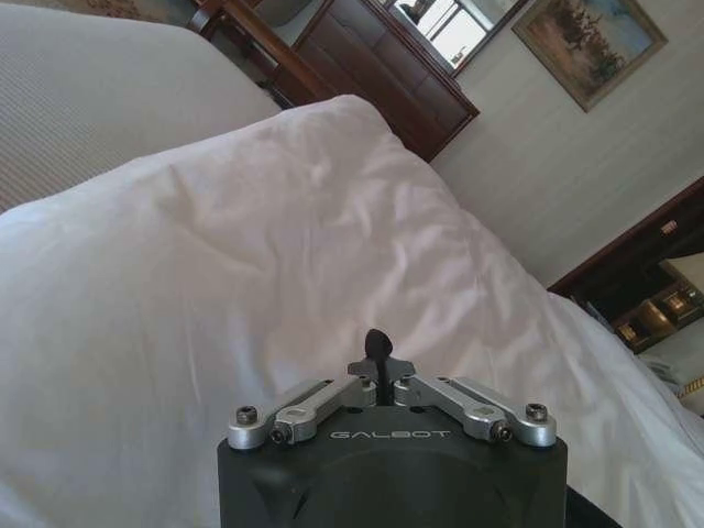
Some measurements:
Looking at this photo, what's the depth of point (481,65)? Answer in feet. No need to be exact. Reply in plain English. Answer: Point (481,65) has a depth from the camera of 10 feet.
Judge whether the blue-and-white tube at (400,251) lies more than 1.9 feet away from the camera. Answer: The camera can't see the blue-and-white tube from here.
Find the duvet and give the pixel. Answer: (220,253)
